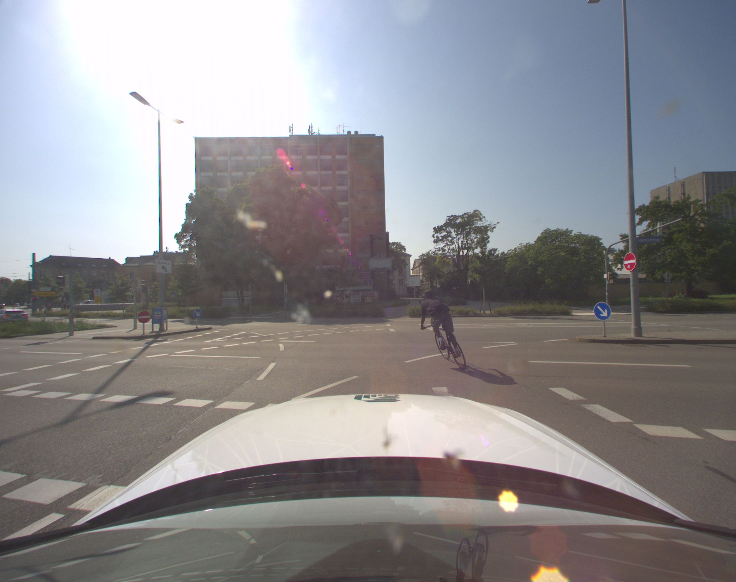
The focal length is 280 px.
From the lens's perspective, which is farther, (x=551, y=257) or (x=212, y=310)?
(x=212, y=310)

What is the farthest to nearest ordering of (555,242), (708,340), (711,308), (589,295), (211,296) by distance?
1. (211,296)
2. (589,295)
3. (555,242)
4. (711,308)
5. (708,340)

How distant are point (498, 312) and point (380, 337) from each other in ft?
49.5

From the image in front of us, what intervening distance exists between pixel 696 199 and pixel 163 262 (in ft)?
168

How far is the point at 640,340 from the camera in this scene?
835cm

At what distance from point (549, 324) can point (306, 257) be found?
29.9m

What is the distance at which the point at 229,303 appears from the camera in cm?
5001

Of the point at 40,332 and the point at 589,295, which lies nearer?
the point at 40,332

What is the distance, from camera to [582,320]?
1629 cm

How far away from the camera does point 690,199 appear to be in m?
28.3

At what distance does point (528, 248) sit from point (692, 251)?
15275 millimetres

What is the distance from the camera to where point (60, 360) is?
7708 millimetres

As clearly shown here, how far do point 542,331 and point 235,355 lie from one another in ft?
38.9

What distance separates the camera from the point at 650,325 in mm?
12912

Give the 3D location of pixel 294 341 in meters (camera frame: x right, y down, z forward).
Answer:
(-2.94, 1.93, 10.33)

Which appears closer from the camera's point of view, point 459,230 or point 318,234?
point 318,234

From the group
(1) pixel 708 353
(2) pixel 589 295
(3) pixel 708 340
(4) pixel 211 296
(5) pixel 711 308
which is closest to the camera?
(1) pixel 708 353

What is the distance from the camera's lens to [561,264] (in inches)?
983

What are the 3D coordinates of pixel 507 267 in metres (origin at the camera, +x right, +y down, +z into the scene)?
(14.26, -2.27, 29.26)

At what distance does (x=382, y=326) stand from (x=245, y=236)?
35988 mm

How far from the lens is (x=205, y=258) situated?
3753 centimetres

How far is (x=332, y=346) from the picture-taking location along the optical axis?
347 inches

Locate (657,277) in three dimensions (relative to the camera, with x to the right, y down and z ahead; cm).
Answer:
(3389, -141, 3282)
